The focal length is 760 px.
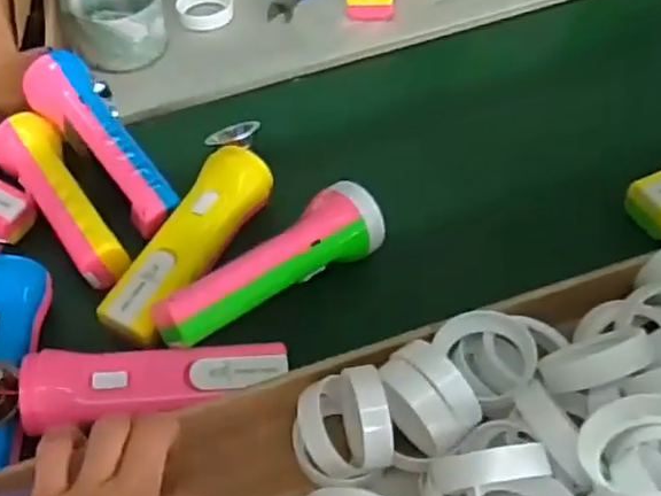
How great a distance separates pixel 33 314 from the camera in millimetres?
468

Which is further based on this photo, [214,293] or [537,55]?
[537,55]

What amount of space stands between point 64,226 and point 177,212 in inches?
3.19

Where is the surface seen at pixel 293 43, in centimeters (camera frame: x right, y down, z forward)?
(-3.6, -19.0, 71.7)

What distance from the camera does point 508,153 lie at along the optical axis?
682 mm

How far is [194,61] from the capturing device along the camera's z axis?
695mm

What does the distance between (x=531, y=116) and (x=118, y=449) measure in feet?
1.555

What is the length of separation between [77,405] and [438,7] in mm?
520

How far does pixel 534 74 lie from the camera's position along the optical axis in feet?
2.259

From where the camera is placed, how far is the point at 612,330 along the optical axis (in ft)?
1.427

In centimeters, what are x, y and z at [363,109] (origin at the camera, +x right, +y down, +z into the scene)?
(2.8, -12.7, 71.6)

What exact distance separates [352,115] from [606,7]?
23.6 centimetres

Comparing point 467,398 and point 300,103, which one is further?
point 300,103

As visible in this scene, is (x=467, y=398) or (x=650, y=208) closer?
(x=467, y=398)

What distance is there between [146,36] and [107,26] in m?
0.036

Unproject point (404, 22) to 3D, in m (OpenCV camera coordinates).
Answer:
(0.066, -0.208, 0.727)

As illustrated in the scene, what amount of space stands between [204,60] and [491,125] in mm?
262

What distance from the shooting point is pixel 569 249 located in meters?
0.648

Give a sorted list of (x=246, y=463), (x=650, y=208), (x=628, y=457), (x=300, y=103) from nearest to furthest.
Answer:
1. (x=628, y=457)
2. (x=246, y=463)
3. (x=650, y=208)
4. (x=300, y=103)

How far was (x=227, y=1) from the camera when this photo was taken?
28.51 inches

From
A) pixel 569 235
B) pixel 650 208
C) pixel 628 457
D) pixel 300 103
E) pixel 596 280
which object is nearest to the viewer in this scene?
pixel 628 457

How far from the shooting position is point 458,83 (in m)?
0.705

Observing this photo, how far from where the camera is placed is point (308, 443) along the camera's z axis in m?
0.397
